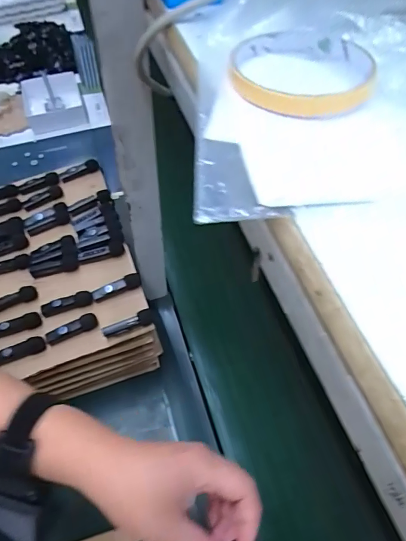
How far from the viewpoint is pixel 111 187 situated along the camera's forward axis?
91.6 centimetres

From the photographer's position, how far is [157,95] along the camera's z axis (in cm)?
37.8

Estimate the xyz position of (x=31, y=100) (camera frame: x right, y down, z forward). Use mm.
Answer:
(-420, -418, 997)

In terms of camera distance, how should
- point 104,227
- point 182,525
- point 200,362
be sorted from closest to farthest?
point 182,525 < point 104,227 < point 200,362

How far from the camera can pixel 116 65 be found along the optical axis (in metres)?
0.359

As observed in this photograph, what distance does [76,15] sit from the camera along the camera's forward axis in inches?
49.37

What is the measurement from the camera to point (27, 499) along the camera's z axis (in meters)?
0.309

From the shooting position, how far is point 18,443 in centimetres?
30.0

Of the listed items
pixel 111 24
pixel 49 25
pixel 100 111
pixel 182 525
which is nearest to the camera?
pixel 182 525

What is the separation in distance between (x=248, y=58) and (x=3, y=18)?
134.0 cm

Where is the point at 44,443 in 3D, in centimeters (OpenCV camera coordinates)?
(-11.8, 12.9, 30.3)

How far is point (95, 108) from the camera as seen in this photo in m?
1.007

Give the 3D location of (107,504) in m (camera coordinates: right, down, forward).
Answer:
(-0.068, 0.167, 0.290)

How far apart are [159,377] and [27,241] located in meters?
0.283

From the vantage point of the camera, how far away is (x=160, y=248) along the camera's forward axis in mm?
577

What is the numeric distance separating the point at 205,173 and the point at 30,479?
0.274m

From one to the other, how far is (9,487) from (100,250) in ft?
1.055

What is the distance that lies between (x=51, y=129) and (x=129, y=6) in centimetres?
67.9

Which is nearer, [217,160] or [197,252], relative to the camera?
[217,160]

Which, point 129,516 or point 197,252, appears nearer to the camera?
point 129,516

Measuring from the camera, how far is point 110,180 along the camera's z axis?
36.14 inches

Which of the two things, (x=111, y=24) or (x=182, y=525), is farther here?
(x=111, y=24)

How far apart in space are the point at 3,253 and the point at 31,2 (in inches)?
41.24
